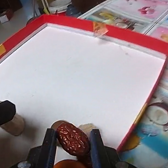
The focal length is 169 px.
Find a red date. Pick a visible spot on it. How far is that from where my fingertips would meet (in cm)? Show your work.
Where the fingertips would meet: at (74, 136), depth ≈ 12.9 cm
Red date: at (73, 142), depth ≈ 11.6 cm
Ahead = object depth − fingertip depth = 11.6 − 12.9 = -1.3 cm
Right of the fingertips ≈ 0.0 cm
Down from the fingertips ≈ 0.0 cm
Straight-line distance = √(ahead² + right² + down²) = √((-1.3)² + 0.0² + 0.0²) = 1.3 cm
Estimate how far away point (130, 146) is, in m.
0.154
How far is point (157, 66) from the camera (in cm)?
20.9
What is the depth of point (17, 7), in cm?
325.2
